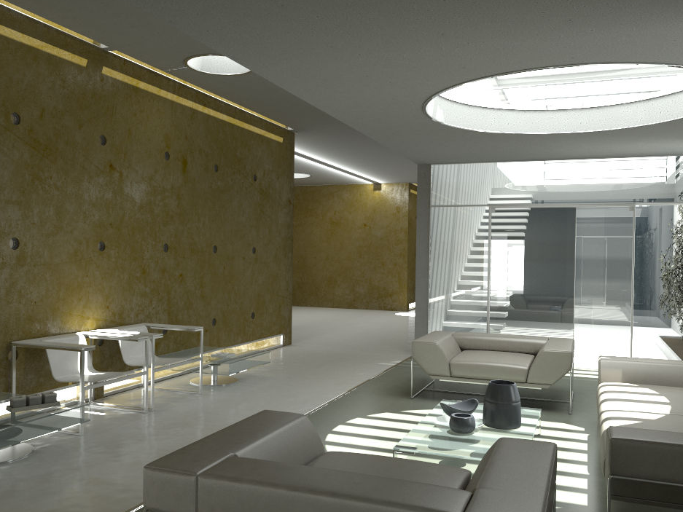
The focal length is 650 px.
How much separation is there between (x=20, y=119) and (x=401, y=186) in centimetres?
1214

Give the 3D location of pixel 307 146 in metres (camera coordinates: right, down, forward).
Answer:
(-0.58, -1.91, 11.27)

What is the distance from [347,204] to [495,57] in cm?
1292

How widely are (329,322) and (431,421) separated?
8.90 m

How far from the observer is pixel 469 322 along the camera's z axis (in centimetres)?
886

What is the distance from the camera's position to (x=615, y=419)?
3.93m

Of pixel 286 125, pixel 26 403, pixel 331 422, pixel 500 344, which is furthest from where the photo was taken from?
pixel 286 125

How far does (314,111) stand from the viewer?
8547 mm

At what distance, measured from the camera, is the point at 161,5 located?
3.42m

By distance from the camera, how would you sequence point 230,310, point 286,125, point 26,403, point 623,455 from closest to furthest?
1. point 623,455
2. point 26,403
3. point 230,310
4. point 286,125

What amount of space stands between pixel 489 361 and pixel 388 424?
1327 mm

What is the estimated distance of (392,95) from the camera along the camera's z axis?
527 centimetres

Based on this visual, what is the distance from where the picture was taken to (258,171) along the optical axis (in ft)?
29.5

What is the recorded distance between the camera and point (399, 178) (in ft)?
51.8

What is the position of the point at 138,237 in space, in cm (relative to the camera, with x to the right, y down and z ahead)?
(-207, -19, 659)

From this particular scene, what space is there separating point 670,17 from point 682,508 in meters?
2.52

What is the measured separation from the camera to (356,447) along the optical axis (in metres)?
4.69

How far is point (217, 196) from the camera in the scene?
8.00m

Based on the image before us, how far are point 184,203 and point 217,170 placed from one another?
842mm

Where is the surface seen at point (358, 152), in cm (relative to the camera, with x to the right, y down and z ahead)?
(32, -190, 1190)

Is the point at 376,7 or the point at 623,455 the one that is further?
the point at 376,7

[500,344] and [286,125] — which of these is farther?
[286,125]

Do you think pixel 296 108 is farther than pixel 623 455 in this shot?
Yes
